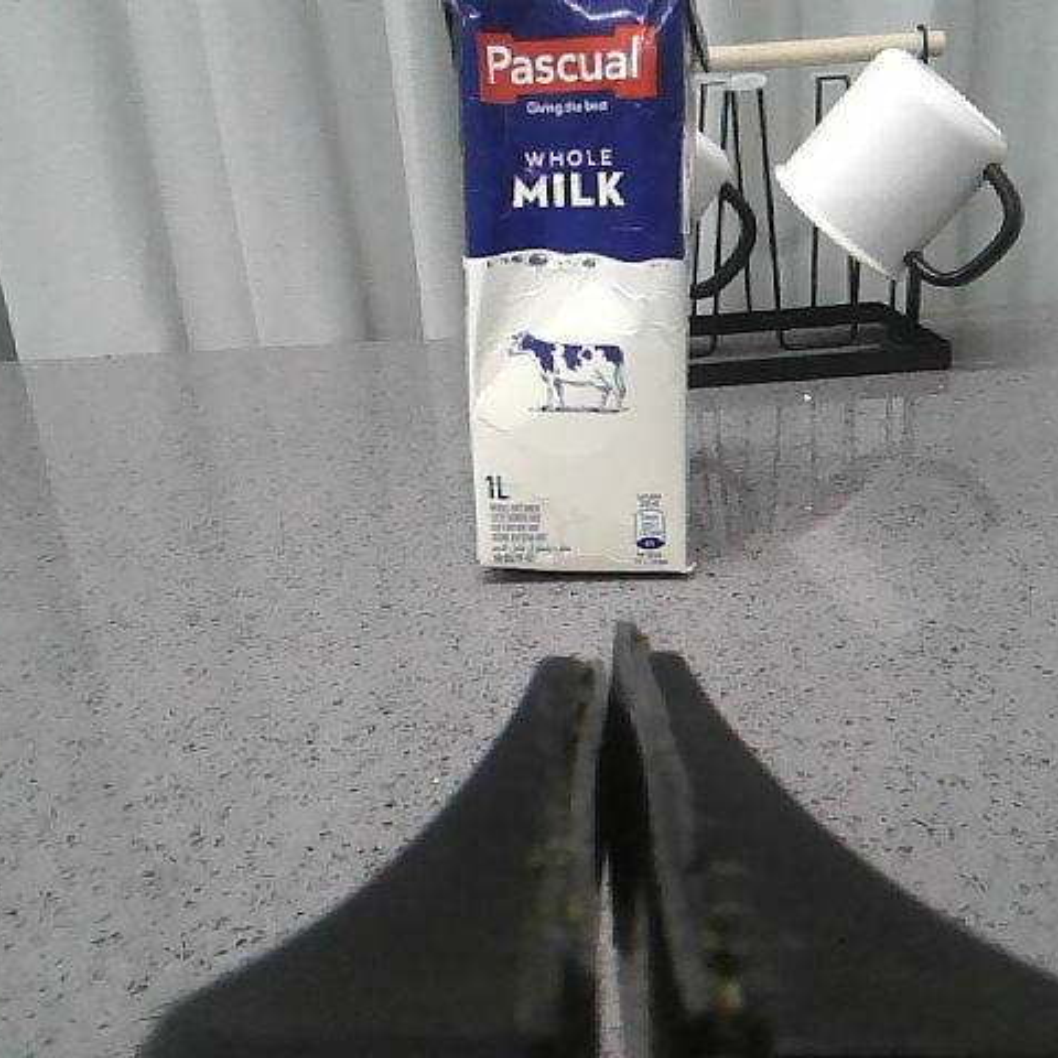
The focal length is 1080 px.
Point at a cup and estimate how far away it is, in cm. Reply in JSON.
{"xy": [902, 153], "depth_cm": 54.7}
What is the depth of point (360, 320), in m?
0.794
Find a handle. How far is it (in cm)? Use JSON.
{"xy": [990, 254], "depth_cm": 56.5}
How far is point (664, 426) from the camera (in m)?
0.358
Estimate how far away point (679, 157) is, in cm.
33.2
